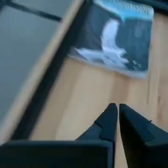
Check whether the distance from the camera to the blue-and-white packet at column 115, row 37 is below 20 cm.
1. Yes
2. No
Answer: 2. No
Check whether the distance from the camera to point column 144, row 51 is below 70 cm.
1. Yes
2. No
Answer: 1. Yes
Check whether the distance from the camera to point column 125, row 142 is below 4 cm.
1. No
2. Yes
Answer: 1. No
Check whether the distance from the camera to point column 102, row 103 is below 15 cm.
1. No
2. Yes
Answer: 1. No
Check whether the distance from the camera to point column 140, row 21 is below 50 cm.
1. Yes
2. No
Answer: 1. Yes
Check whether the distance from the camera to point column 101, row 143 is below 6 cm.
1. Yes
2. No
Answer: 1. Yes
